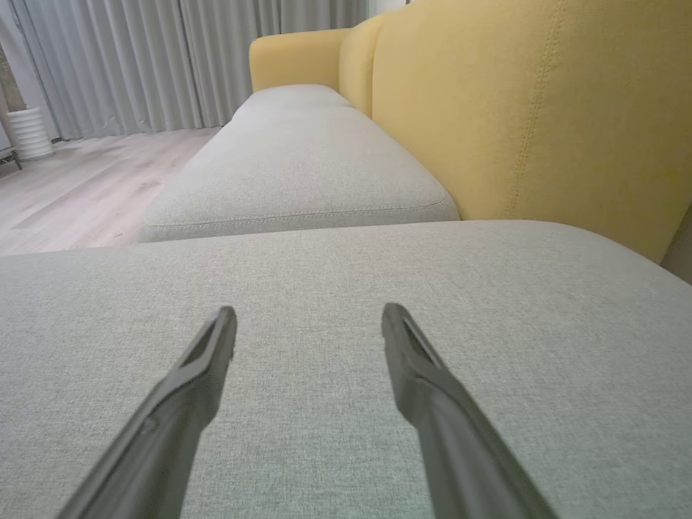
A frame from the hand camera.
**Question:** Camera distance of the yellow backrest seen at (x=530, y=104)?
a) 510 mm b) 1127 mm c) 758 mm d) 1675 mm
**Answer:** a) 510 mm

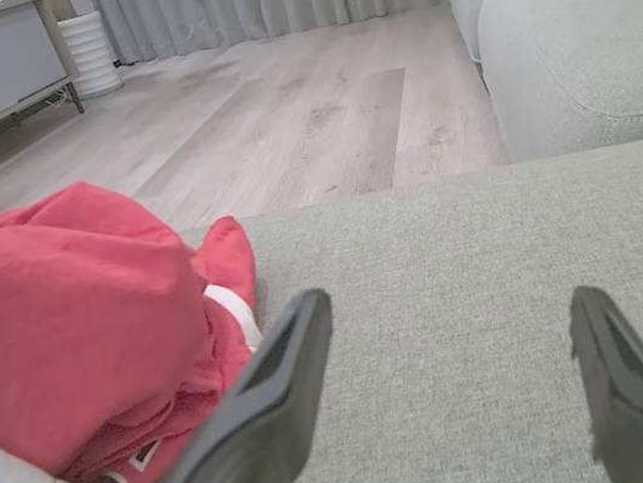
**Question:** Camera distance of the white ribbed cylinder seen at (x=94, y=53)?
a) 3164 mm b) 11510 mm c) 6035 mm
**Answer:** a) 3164 mm

